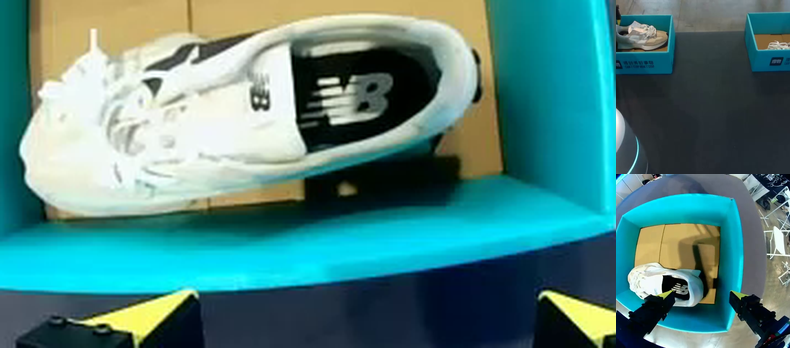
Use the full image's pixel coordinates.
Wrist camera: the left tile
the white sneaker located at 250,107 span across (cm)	7.0
